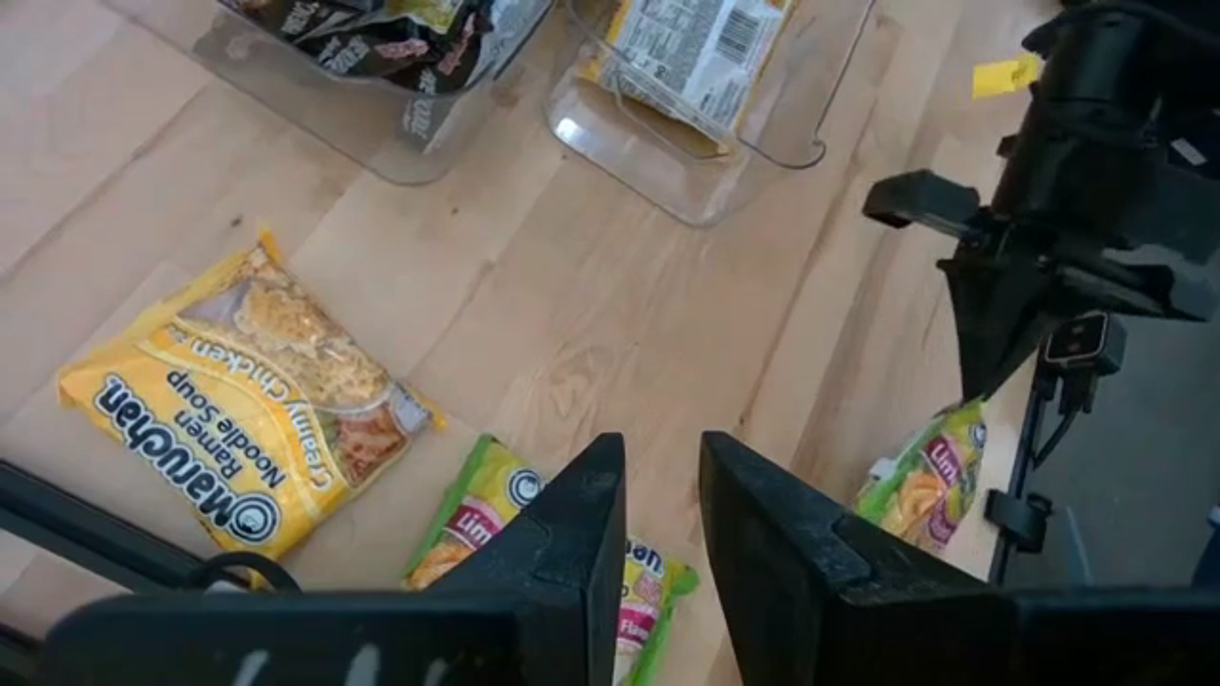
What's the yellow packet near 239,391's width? Roughly 12.7 centimeters
